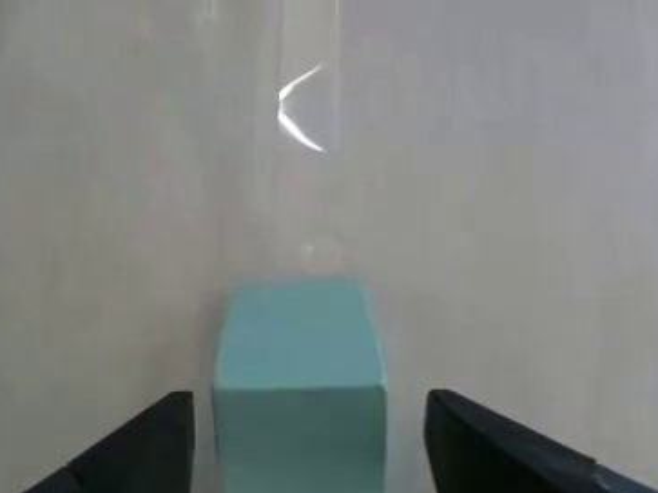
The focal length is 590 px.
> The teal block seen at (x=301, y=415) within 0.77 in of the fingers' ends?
yes
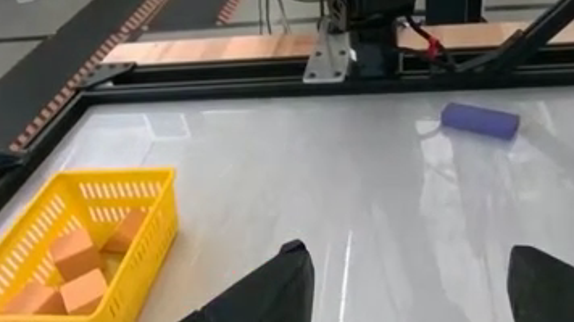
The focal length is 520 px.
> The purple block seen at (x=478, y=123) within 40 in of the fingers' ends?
yes
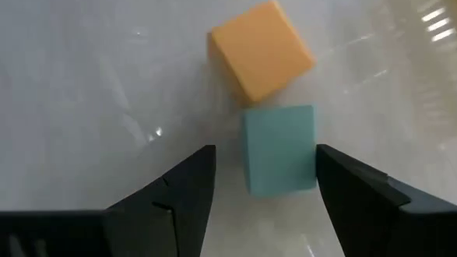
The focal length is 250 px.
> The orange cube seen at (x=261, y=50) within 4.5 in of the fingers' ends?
yes
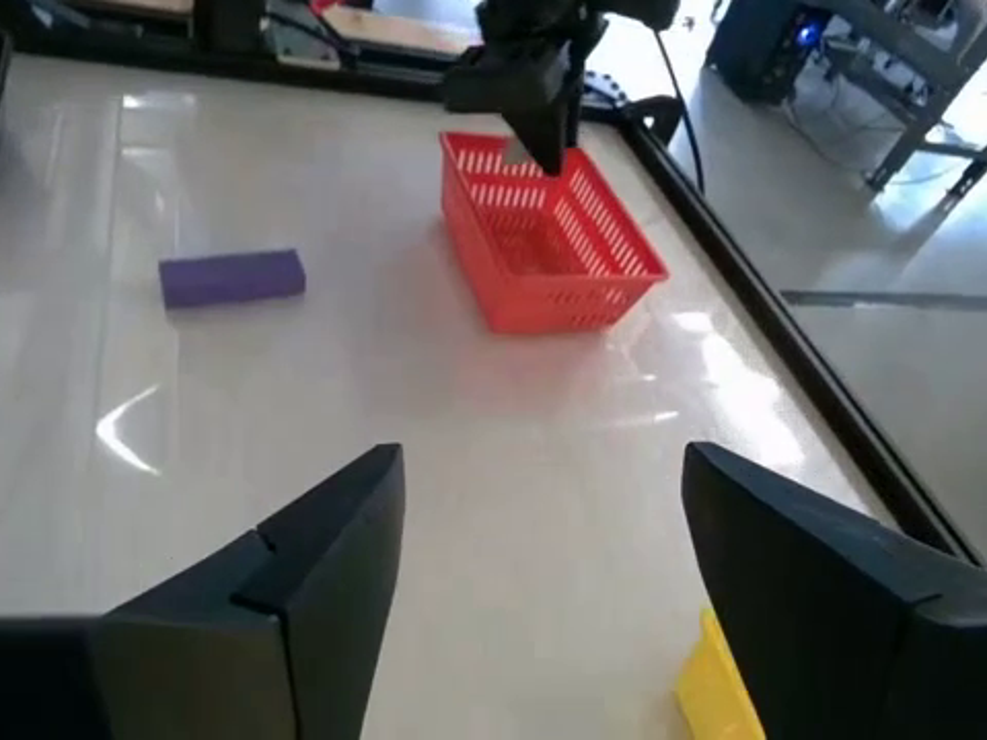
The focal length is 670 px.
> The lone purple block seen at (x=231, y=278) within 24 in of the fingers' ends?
yes
